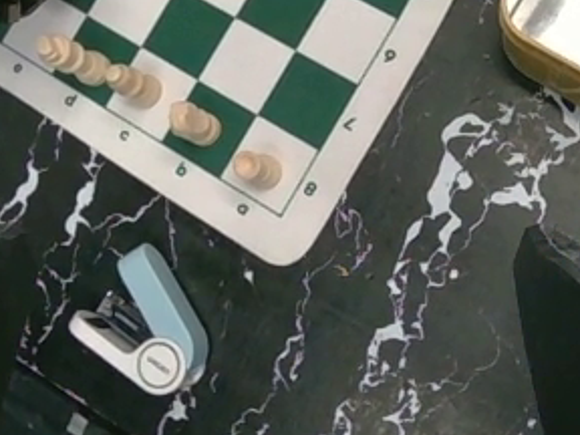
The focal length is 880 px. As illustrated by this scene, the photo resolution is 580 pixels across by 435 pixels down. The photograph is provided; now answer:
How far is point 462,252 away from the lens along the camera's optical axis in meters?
0.40

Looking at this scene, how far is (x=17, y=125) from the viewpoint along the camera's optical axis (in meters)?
0.47

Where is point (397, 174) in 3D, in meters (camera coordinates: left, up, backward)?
(-0.051, 0.021, -0.413)

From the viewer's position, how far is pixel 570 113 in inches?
15.48

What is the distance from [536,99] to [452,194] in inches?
2.31

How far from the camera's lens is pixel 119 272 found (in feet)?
1.38

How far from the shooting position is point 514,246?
398mm

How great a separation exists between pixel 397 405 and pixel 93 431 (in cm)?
15.4

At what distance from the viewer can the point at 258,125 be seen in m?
0.43

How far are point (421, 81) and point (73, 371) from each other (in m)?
0.23

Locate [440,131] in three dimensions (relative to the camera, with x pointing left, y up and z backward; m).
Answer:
(-0.071, 0.041, -0.409)

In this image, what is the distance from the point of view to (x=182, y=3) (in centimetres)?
44.5

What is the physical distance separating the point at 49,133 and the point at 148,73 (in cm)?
6.8

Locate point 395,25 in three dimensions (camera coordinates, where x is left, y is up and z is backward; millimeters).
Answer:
(-51, 93, -416)

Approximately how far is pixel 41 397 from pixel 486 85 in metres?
0.27

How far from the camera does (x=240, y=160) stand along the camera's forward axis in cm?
40.2

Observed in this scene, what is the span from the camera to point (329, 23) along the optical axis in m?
0.42

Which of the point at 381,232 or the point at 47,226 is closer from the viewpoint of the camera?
the point at 381,232

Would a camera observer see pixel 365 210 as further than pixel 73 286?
No

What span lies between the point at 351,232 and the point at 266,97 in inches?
3.11

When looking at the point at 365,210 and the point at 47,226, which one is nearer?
the point at 365,210
